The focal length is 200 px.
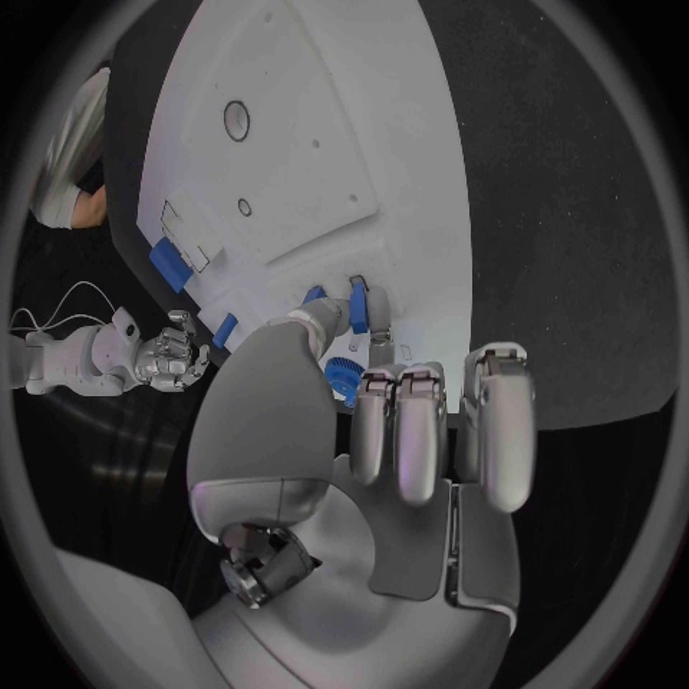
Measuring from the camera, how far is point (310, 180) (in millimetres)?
94

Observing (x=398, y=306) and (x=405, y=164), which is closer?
(x=405, y=164)

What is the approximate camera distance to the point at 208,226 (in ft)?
0.464

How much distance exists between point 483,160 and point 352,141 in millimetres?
68

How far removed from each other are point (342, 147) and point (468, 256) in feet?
0.294

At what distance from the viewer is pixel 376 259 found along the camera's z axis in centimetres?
12.0

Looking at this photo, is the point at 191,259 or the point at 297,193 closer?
the point at 297,193

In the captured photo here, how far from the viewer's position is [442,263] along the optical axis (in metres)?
0.114

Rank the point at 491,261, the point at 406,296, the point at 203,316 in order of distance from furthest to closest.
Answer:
the point at 203,316
the point at 406,296
the point at 491,261

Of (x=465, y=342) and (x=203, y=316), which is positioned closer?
(x=465, y=342)

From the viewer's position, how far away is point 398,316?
14.7cm

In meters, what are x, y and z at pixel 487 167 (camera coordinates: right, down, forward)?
(0.073, -0.074, 0.070)

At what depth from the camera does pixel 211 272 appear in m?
0.193

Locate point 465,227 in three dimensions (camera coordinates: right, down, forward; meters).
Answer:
(0.069, -0.055, 0.094)

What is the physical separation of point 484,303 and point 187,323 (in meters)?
0.406

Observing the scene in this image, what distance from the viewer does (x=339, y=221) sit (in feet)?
0.352

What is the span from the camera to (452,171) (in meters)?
0.077

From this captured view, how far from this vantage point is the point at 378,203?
0.329 ft

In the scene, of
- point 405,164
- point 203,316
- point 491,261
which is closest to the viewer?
point 405,164

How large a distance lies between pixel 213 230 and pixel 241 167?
77mm

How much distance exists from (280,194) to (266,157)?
0.069 feet

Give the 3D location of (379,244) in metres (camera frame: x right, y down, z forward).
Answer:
(0.019, -0.049, 0.114)

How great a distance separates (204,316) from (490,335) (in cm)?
36.7
